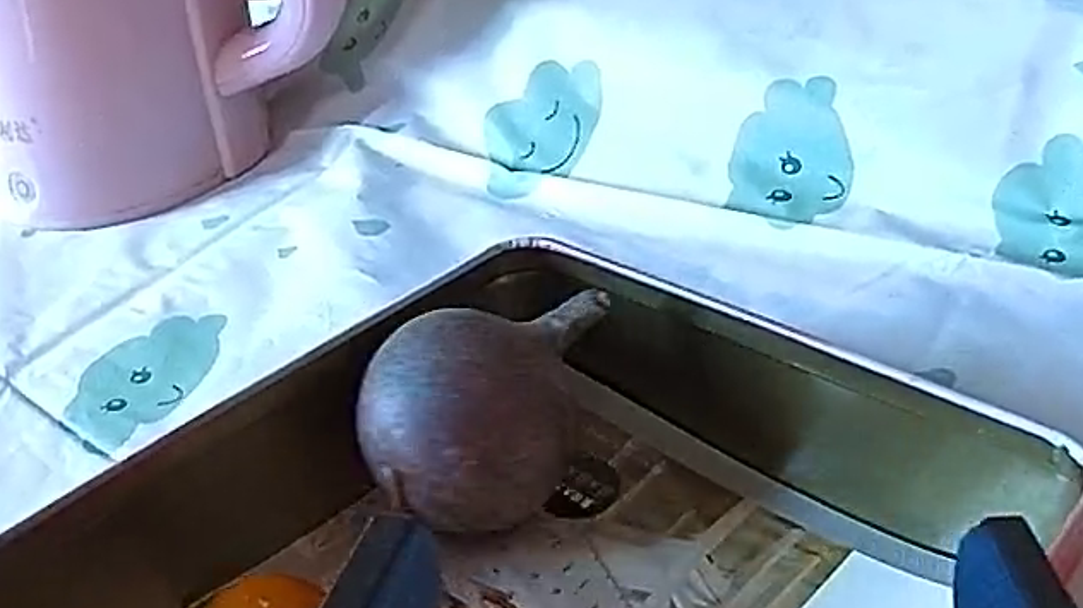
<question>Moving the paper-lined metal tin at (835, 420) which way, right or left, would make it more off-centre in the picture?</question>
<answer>right</answer>
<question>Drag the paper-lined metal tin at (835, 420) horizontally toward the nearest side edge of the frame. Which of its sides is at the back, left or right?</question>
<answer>left</answer>
